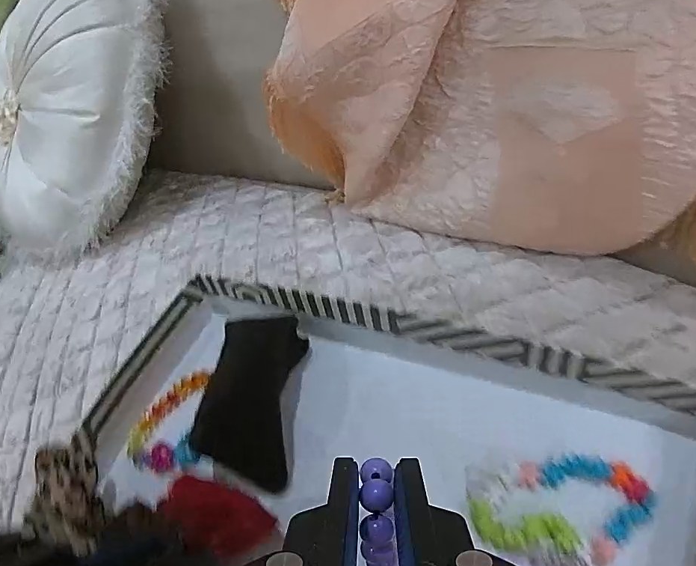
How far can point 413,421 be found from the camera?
8.96 inches

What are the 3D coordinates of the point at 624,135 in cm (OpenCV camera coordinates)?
(15.0, -8.8, 21.3)

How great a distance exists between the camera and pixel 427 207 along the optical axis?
1.102ft

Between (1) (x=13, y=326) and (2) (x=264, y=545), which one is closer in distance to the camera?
(2) (x=264, y=545)

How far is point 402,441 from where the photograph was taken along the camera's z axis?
221 millimetres

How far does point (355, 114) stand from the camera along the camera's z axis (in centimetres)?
32.7

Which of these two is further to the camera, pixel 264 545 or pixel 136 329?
pixel 136 329

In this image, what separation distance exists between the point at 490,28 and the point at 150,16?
0.329 metres

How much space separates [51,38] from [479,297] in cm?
48.1

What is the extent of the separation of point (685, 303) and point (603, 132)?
0.412 ft

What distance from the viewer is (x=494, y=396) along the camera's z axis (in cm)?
22.7

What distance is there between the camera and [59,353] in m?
0.351

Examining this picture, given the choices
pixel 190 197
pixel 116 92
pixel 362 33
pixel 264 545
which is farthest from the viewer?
pixel 190 197

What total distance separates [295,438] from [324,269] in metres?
0.136

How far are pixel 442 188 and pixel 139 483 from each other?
0.280 metres

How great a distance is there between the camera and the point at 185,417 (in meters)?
0.261

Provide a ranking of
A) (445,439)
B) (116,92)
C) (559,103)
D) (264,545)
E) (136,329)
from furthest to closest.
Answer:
(116,92), (136,329), (559,103), (445,439), (264,545)

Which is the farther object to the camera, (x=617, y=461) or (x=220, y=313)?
(x=220, y=313)

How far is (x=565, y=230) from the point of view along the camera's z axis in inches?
10.83

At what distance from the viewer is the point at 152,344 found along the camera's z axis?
0.276 m

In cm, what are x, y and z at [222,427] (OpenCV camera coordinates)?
(-6.1, 6.7, 20.7)

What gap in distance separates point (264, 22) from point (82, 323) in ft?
1.050

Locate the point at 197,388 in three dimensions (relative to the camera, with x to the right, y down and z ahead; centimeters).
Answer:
(-9.5, 6.4, 27.5)
